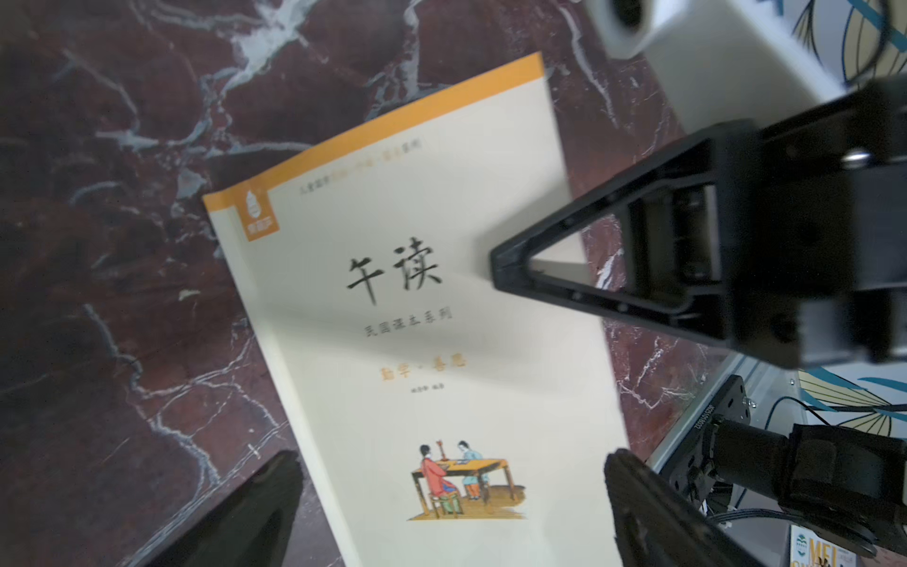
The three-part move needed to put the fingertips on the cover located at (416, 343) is 0.6 inches left, 0.0 inches up and 2.1 inches forward.
